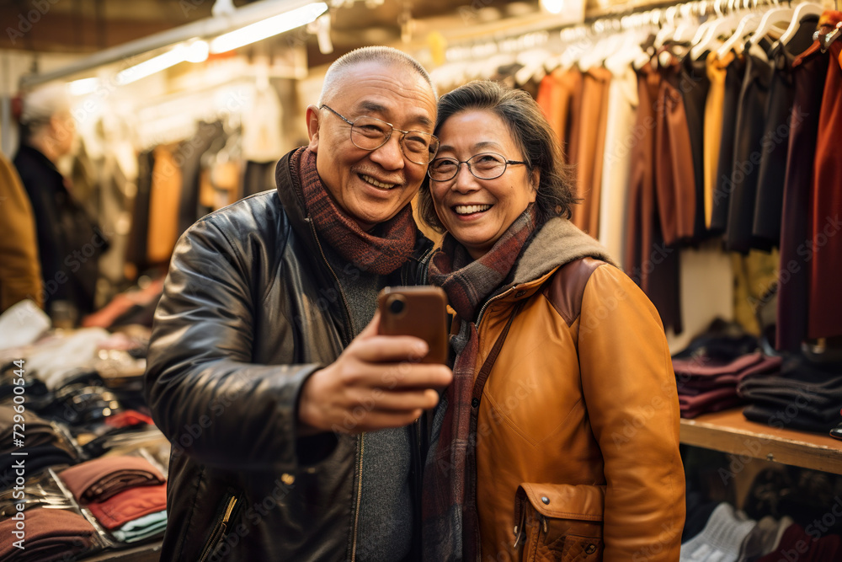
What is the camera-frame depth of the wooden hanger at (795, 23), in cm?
221.7
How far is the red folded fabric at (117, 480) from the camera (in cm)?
202.7
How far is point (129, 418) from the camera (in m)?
2.578
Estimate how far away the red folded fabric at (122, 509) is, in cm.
191.5
